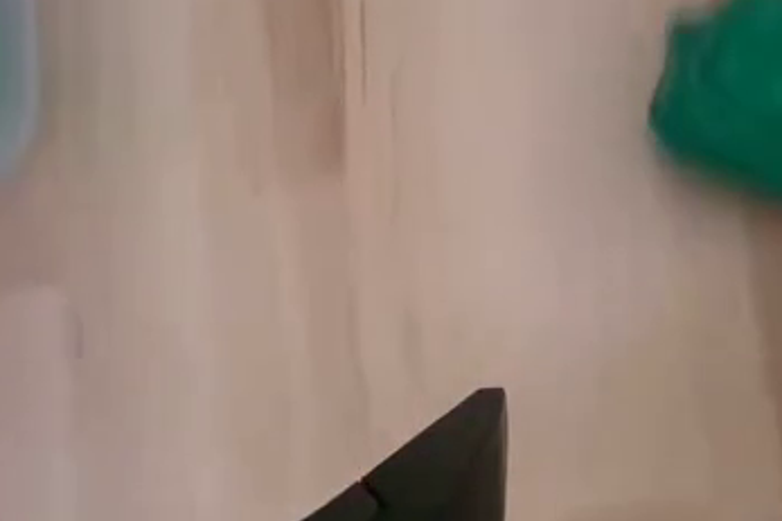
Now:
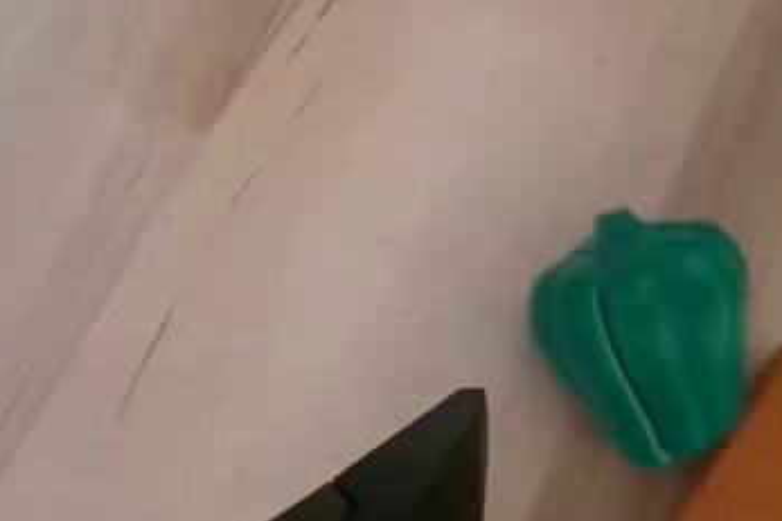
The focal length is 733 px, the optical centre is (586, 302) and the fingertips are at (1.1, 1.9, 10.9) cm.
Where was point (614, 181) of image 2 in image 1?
out of view
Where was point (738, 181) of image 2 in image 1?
out of view
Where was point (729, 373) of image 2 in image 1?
out of view
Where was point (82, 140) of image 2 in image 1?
[269, 230]
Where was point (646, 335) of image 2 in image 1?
[763, 103]
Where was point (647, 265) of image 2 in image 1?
[722, 47]
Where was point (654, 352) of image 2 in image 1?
[778, 113]
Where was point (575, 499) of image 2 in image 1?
[779, 262]
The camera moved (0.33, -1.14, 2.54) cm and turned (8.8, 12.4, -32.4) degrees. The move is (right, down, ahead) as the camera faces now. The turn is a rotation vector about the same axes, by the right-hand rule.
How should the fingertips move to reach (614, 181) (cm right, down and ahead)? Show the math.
Match in image 1: out of view, so can't triangulate
Depth by eye ≈ 20.3 cm
Right of the camera = (x - centre x) × depth / focal length = (614 - 586) × 20.3 / 733 = 0.8 cm
Down from the camera = (y - centre y) × depth / focal length = (181 - 302) × 20.3 / 733 = -3.4 cm
From the fingertips = (right, down, depth) - fingertips = (0.8, -3.4, 20.3) - (1.1, 1.9, 10.9) = (-0.3, -5.3, 9.4) cm
Is that point where the fingertips would close? no
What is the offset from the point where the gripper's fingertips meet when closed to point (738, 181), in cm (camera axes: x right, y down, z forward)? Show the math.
Match in image 1: out of view, so can't triangulate
Depth by eye ≈ 21.0 cm
Right of the camera = (x - centre x) × depth / focal length = (738 - 586) × 21.0 / 733 = 4.4 cm
Down from the camera = (y - centre y) × depth / focal length = (181 - 302) × 21.0 / 733 = -3.5 cm
From the fingertips = (right, down, depth) - fingertips = (4.4, -3.5, 21.0) - (1.1, 1.9, 10.9) = (3.3, -5.4, 10.1) cm
Is that point where the fingertips would close? no
